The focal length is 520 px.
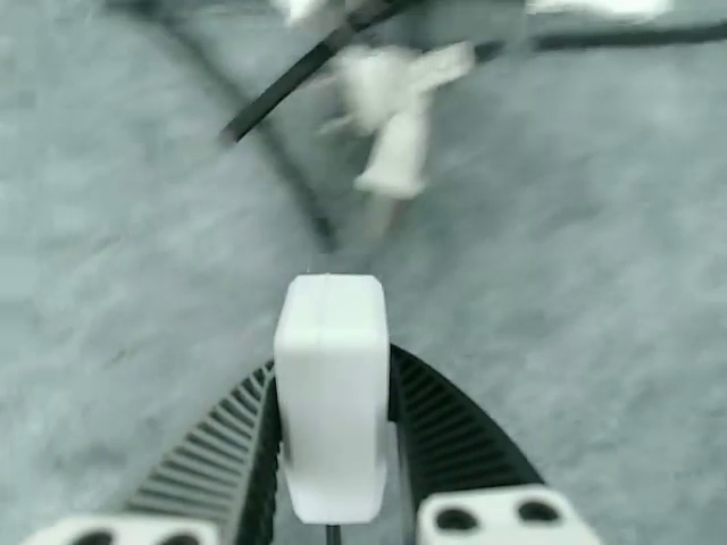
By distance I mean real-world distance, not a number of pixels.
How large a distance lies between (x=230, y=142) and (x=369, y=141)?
40 mm

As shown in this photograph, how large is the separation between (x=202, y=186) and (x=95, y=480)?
10.3 centimetres

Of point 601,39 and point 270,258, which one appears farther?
point 270,258

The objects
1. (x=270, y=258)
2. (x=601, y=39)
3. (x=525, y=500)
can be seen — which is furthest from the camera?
(x=270, y=258)

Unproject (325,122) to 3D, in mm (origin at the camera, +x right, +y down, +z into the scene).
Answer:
(-7, -39, 140)

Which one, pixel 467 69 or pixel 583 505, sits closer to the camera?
pixel 467 69

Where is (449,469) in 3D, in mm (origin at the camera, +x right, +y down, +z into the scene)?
(16, 32, 83)

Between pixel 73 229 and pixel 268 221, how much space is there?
57 millimetres

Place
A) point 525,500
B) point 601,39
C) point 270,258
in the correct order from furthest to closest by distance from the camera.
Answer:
point 270,258 > point 601,39 > point 525,500

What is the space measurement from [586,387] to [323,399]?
100 mm

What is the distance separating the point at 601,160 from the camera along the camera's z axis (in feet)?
0.45

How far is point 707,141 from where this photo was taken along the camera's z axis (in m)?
0.14

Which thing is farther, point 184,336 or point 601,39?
point 184,336

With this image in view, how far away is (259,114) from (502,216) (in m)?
0.07

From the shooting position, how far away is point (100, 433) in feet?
0.54

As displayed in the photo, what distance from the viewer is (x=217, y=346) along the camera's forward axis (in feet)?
0.53

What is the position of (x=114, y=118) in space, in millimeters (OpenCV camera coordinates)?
(-66, -42, 144)

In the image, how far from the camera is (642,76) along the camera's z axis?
130mm

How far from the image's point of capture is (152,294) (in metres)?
0.16

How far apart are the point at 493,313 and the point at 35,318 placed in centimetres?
13.7

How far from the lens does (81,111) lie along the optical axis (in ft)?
0.47

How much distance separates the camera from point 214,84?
141 millimetres

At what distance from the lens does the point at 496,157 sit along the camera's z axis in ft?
0.45
